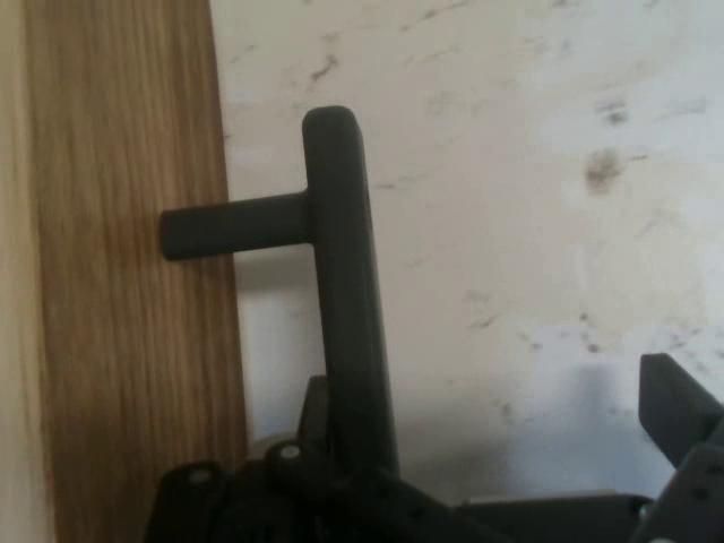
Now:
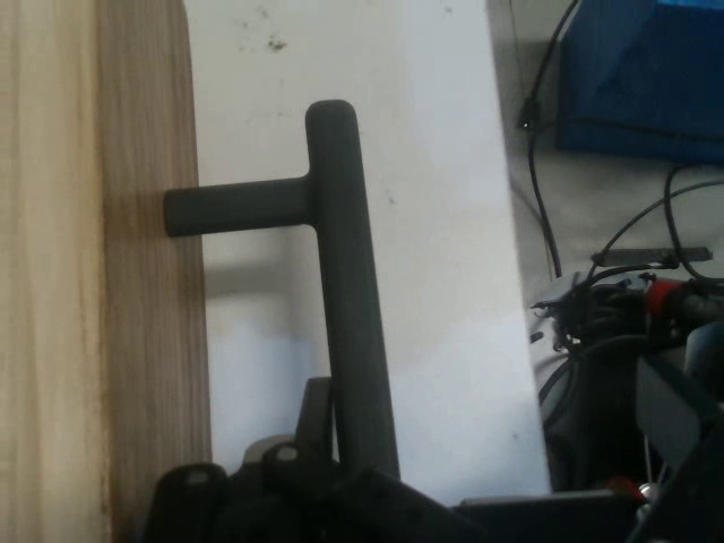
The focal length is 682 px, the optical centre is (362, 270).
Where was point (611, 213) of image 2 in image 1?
out of view
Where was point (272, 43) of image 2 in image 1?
out of view
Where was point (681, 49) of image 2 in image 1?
out of view
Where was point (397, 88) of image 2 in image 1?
out of view
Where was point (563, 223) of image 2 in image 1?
out of view
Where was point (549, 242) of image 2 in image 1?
out of view
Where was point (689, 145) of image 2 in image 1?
out of view
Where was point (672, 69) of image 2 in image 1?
out of view
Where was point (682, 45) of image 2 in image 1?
out of view
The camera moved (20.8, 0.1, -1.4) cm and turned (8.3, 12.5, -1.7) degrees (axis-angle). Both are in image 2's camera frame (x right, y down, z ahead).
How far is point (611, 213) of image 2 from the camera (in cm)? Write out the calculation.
Match in image 1: out of view, so can't triangulate
Depth ~ 105.4 cm
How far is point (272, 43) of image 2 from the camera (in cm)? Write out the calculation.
Match in image 1: out of view, so can't triangulate
Depth ~ 28.2 cm
